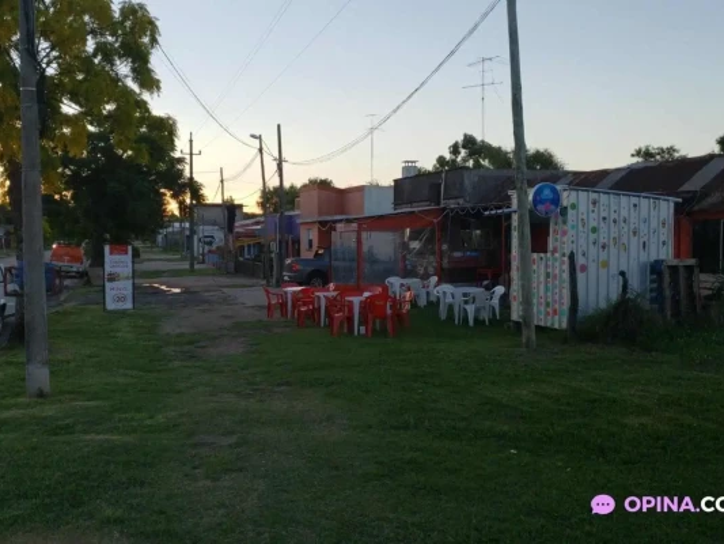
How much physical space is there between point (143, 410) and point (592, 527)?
520 cm

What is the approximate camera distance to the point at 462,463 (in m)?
6.26

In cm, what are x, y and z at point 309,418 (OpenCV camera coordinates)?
(-51, 140, 800)

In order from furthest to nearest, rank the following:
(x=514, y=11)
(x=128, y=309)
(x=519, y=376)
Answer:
1. (x=128, y=309)
2. (x=514, y=11)
3. (x=519, y=376)

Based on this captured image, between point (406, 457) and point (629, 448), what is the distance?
1.77 meters

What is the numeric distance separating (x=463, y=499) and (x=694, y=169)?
1625 centimetres

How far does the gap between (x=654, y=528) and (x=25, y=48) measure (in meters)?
8.23

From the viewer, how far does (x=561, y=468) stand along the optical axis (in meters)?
6.10

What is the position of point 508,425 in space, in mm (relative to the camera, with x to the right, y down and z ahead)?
(1302, 1357, 7426)

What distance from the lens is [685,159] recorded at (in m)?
20.6

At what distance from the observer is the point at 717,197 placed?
17646 mm

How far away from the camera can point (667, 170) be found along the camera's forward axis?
20.1 meters

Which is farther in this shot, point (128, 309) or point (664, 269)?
point (128, 309)

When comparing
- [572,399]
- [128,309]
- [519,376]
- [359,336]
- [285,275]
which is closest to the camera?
[572,399]

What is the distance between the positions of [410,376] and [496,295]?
6.79m

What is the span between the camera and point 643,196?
15.2 m

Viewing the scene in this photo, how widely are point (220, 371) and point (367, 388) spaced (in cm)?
285

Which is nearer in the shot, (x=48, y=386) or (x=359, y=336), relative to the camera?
(x=48, y=386)

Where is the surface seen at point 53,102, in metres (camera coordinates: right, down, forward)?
(-5.36, -2.94, 14.48)

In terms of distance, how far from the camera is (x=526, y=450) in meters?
6.62

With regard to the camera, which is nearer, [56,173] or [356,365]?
[356,365]

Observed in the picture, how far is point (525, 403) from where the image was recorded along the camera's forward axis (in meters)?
8.35

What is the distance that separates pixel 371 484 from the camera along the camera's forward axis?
577cm
